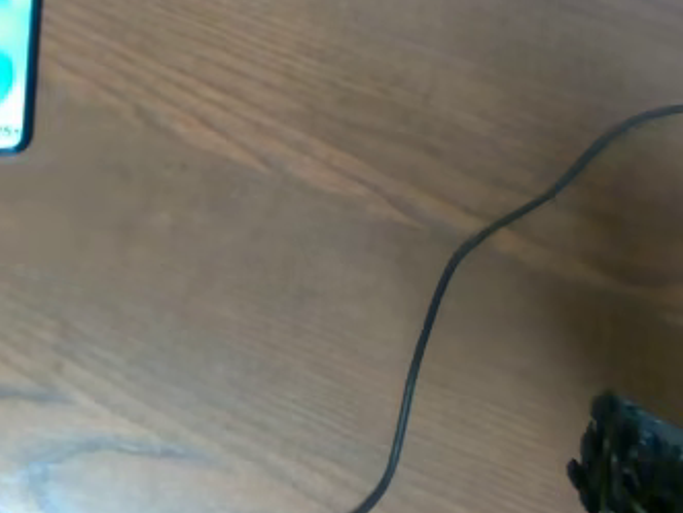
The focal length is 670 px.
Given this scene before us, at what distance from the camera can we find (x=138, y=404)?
1.254 feet

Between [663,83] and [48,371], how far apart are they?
44.2 centimetres

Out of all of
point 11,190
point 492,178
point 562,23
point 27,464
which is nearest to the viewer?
point 27,464

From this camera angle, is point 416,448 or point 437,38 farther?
point 437,38

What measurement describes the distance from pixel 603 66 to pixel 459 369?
0.763 feet

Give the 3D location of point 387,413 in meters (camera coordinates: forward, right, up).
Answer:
(0.401, 0.025, -0.090)

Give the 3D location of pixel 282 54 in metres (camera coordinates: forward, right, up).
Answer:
(0.457, -0.041, 0.139)

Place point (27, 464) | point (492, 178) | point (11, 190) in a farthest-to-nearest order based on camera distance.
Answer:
point (492, 178) → point (11, 190) → point (27, 464)

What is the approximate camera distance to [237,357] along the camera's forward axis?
0.40 metres

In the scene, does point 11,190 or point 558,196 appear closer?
point 11,190

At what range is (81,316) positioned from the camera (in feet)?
1.28

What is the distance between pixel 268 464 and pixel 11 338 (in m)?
0.17

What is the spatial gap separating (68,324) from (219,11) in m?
0.24

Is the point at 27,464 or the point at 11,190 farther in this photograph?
the point at 11,190

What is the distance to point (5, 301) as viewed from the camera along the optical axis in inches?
15.25

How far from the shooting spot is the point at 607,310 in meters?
0.43

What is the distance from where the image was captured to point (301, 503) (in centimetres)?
38.0

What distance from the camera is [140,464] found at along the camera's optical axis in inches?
14.71

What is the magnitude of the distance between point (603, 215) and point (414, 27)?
17.5 cm

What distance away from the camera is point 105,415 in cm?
37.8

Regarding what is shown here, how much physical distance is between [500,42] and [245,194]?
0.681ft

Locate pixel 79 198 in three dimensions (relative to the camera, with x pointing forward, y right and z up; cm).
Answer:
(41.1, -17.0, 3.7)

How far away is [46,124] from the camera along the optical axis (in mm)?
422
